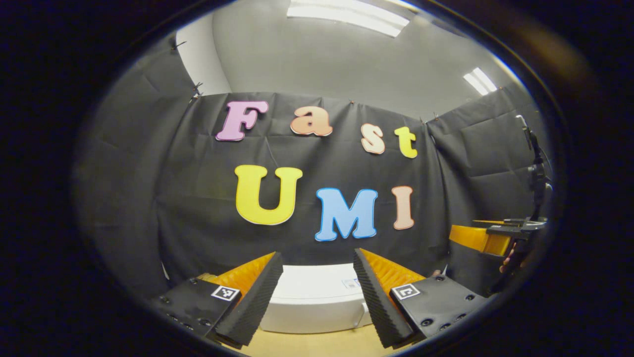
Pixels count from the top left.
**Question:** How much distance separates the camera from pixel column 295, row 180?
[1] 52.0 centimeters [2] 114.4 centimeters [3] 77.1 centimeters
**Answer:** [3]

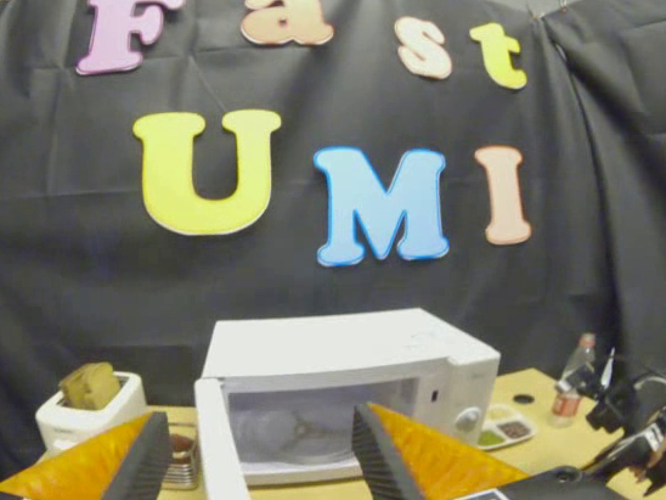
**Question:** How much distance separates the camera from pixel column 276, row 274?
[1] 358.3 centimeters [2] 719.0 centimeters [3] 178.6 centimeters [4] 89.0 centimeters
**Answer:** [4]

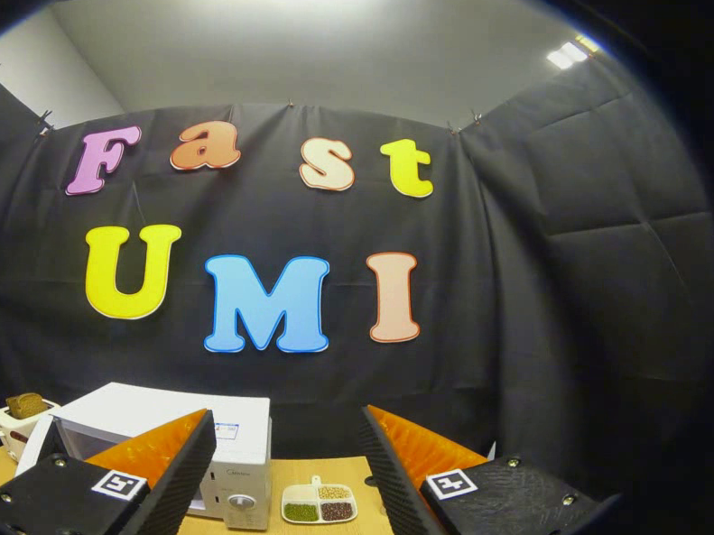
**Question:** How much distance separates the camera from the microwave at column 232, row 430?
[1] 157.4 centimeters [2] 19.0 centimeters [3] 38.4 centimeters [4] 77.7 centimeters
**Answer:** [3]

